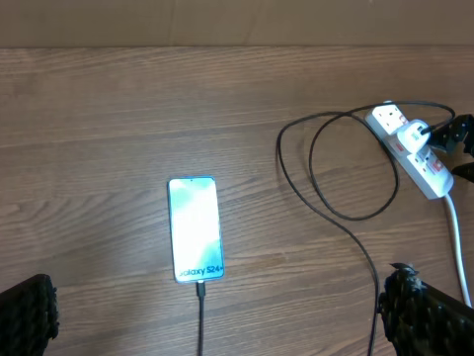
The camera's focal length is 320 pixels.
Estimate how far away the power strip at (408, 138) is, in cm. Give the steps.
True size ≈ 20.2 cm
Edge pixels: (382, 106), (450, 189)
Apparent size = sqrt((450 - 382)^2 + (189 - 106)^2) = 107 px
Distance from the camera = focal length * true size / apparent size = 320 * 20.2 / 107 = 60.4 cm
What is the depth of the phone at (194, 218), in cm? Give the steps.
True size ≈ 15.7 cm
Edge pixels: (190, 177), (200, 280)
Apparent size = sqrt((200 - 190)^2 + (280 - 177)^2) = 103 px
Distance from the camera = focal length * true size / apparent size = 320 * 15.7 / 103 = 48.8 cm
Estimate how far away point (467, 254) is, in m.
0.604
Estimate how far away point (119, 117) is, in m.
0.522
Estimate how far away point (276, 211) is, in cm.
54.0
